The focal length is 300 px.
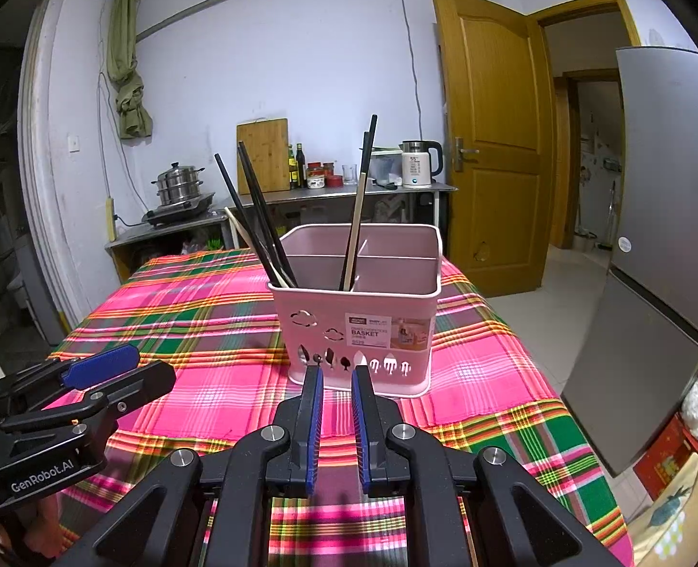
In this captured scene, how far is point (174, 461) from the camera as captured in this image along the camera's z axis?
5.7cm

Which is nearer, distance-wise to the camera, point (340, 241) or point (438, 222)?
point (340, 241)

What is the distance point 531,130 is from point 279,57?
1548mm

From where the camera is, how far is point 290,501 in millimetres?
169

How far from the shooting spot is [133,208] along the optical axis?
1.411m

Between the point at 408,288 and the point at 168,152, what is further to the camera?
the point at 168,152

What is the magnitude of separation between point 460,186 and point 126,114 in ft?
6.555

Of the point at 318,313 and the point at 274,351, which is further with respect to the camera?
the point at 274,351

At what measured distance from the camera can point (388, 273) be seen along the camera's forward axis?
0.864 feet

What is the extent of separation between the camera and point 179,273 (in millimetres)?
599

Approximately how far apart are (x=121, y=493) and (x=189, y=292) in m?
0.394

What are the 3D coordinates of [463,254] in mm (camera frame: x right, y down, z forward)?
(662, -173, 1621)

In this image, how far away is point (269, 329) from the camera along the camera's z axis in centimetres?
37.8

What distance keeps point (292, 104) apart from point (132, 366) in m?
1.737

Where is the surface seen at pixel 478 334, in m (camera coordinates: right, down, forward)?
(0.153, 0.059, 0.324)

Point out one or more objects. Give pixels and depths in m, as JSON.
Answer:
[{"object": "pink utensil basket", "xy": [360, 325], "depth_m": 0.241}, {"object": "kettle", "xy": [420, 164], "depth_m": 1.287}, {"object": "steamer pot", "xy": [180, 185], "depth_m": 1.287}, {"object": "wooden door", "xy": [495, 142], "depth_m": 1.366}, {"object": "steel counter", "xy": [336, 192], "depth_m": 1.330}, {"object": "cutting board", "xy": [262, 154], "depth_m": 1.530}]

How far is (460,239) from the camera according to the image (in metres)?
1.576

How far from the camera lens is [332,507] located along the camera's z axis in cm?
16.4
